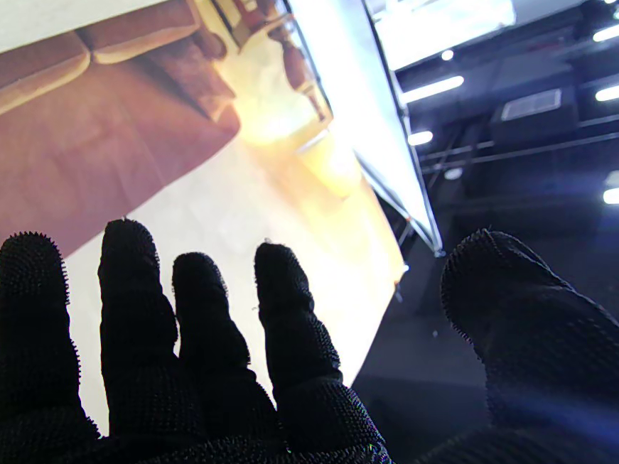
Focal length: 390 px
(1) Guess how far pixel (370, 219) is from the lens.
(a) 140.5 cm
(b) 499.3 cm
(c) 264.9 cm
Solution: (a)
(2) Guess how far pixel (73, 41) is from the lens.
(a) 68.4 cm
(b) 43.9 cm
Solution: (a)
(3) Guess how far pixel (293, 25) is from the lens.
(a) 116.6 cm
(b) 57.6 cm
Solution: (a)
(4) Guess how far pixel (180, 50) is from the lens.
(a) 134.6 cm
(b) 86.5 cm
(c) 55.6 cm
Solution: (b)
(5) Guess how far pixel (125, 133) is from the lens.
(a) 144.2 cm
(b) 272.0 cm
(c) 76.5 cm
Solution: (c)
